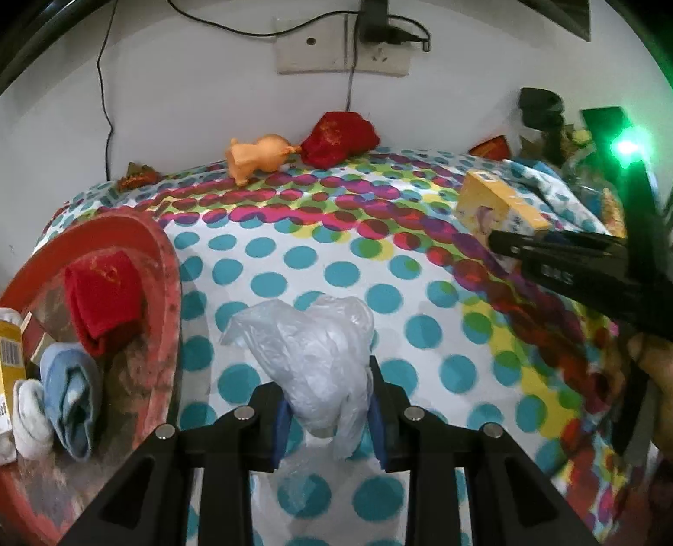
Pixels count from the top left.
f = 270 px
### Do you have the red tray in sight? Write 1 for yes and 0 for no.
1

